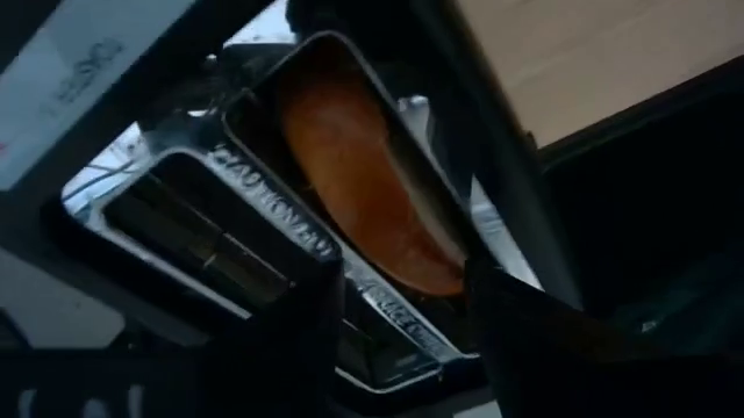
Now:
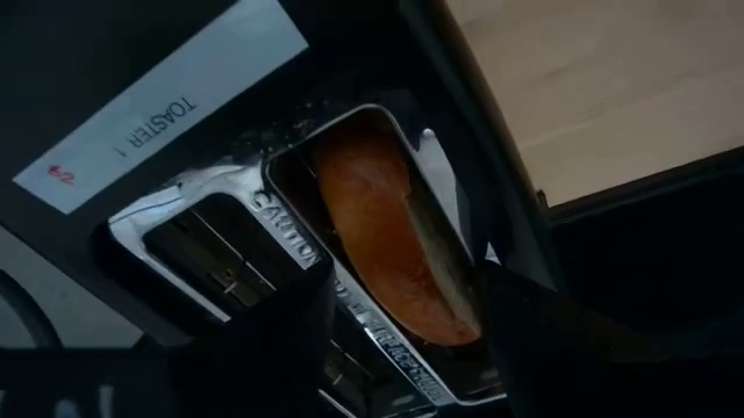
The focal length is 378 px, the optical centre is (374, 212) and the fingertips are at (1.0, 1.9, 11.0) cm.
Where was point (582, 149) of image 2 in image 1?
[571, 80]
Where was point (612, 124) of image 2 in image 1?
[597, 50]
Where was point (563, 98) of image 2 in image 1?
[544, 25]
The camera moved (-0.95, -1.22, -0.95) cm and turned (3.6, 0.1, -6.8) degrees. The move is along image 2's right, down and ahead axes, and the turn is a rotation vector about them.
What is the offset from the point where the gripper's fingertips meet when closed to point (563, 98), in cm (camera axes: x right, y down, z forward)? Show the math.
Same point in image 1: (544, 25)
Lens distortion: small
Without the rotation = (544, 25) rotated by (-3.6, -0.1, 6.8) degrees = (558, 74)
Disparity in y = 74 − 98 = -24 px
Pixels from centre = 74 − 212 = -138 px
Depth = (focal length × move down − pixels from centre × move ahead) ÷ disparity = (378 × (-1.22) − (-138) × (-0.95)) ÷ (-24) = (-461.16 − 131.1) ÷ (-24) = -592.26 ÷ (-24) = 24.7 cm
Right of the camera ≈ 12.5 cm
Down from the camera ≈ -7.6 cm
From the fingertips = (right, down, depth) − fingertips = (12.5, -7.6, 24.7) − (1.0, 1.9, 11.0) = (11.5, -9.5, 13.7) cm
Would closing now pinch that exact spot? no
